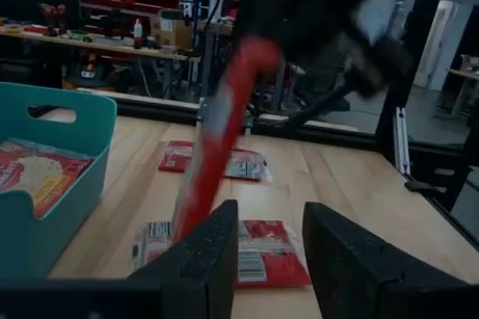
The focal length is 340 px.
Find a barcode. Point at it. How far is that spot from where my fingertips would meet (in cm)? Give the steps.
Where the fingertips would meet: at (275, 218), depth ≈ 11.0 cm
Barcode: at (249, 260), depth ≈ 34.6 cm
Forward = object depth − fingertip depth = 34.6 − 11.0 = 23.6 cm
Right of the fingertips ≈ -0.5 cm
Down from the fingertips ≈ 8.5 cm
Total distance = √(forward² + right² + down²) = √(23.6² + (-0.5)² + 8.5²) = 25.1 cm
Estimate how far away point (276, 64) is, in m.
0.26
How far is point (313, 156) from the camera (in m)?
0.71
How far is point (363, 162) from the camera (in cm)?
72.0
